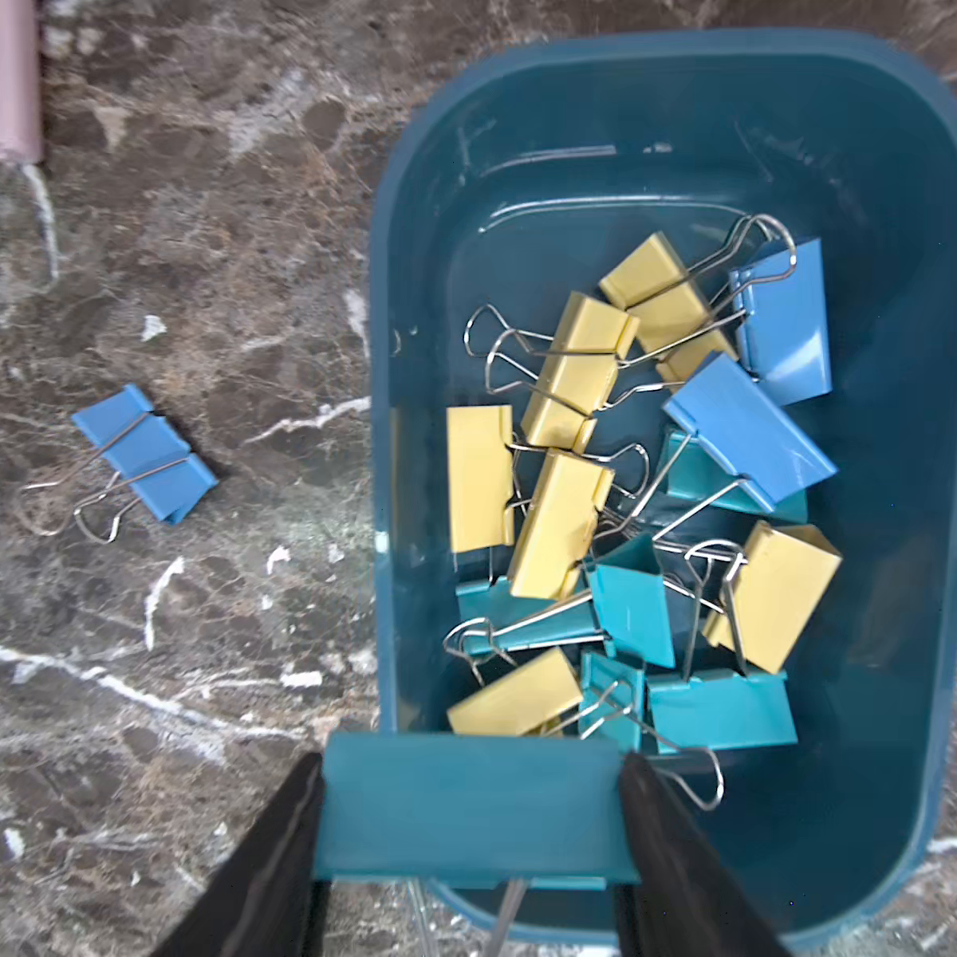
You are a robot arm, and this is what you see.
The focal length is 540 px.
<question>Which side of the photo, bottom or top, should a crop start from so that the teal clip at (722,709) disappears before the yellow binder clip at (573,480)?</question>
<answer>Bottom.</answer>
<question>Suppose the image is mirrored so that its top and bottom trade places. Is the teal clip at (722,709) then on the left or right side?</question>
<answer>Right.</answer>
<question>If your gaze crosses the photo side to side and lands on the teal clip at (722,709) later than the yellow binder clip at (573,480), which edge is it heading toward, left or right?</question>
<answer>Right.</answer>
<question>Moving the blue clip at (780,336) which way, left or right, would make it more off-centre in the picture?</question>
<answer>Right.</answer>
